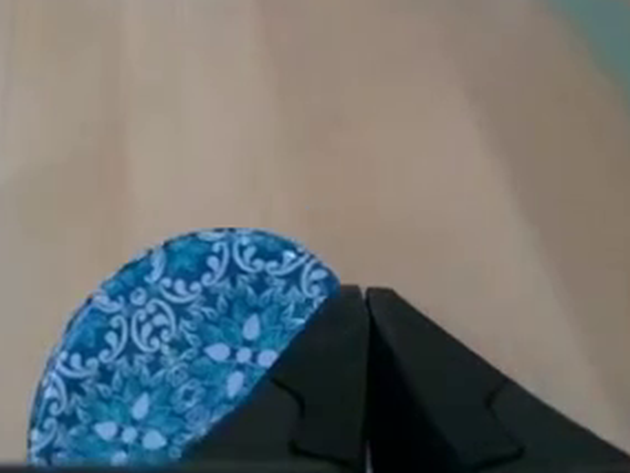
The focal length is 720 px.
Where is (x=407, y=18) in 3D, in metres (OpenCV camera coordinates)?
(0.026, -0.061, 0.197)

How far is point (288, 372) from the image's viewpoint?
0.076m

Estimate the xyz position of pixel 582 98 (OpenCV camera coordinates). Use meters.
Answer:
(0.062, -0.032, 0.167)

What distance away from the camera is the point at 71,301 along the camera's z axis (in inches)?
7.35

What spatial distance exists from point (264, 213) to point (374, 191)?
0.029m

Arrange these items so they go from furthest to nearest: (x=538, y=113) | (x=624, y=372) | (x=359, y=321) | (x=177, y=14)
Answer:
(x=177, y=14), (x=538, y=113), (x=624, y=372), (x=359, y=321)

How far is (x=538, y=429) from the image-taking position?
66mm

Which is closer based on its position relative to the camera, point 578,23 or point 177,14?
point 578,23

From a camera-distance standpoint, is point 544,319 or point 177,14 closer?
point 544,319

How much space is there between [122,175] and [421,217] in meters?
0.089

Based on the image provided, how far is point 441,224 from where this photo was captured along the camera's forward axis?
16.3cm

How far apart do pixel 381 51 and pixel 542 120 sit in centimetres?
5.0

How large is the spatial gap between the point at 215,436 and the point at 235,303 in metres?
0.061

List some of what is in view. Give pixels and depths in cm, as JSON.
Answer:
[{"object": "table", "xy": [40, 135], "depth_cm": 22.4}]

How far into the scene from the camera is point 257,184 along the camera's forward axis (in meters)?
0.186

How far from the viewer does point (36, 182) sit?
214mm

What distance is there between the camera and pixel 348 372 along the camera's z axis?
7.7 cm

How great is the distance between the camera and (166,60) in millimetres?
221
